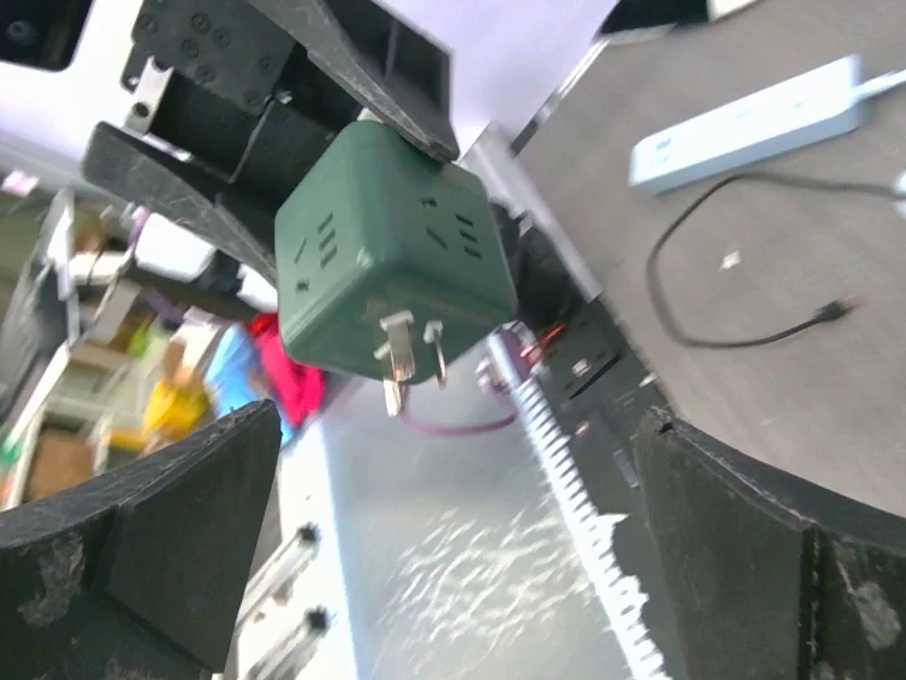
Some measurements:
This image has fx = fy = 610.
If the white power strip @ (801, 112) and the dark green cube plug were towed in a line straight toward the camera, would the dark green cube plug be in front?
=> Yes.
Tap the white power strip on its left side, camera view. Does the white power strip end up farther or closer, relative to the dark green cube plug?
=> Farther.
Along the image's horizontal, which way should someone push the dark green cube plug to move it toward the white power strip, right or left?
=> Right.
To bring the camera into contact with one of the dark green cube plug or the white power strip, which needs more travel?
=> The white power strip.
